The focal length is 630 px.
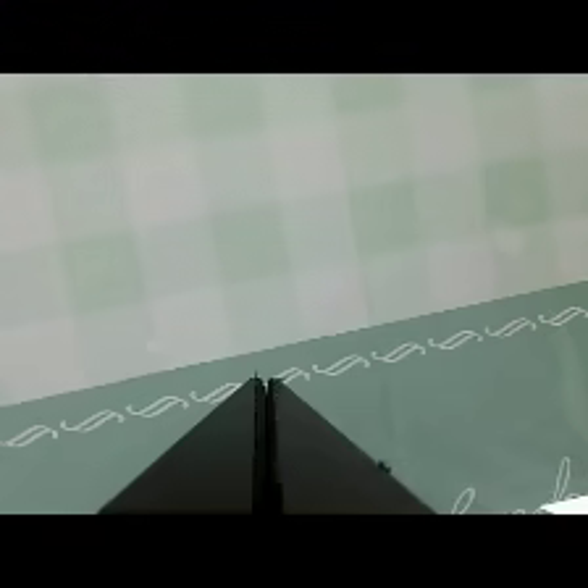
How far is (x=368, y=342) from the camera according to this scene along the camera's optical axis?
0.362 m

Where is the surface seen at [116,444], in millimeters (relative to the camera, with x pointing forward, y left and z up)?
(343, 86, -77)

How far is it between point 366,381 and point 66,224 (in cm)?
18.6

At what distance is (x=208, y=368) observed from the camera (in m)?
0.348

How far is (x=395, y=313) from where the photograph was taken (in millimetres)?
363

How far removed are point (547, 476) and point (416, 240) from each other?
0.557 feet

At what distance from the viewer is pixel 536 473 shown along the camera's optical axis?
1.270ft

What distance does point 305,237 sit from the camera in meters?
0.350

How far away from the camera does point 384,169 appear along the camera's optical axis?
13.92 inches

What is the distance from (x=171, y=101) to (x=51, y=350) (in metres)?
0.146

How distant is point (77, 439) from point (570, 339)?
294mm

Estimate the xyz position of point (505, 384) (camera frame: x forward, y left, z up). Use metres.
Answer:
(0.378, -0.139, -0.048)

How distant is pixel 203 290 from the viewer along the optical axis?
1.127ft

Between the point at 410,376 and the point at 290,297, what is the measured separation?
0.086 m

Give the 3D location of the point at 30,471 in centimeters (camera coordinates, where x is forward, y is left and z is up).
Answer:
(33.7, 13.0, -8.9)

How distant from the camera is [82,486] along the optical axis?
34.2 centimetres

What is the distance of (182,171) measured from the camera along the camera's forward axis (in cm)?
33.5

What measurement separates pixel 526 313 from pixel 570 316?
0.097ft
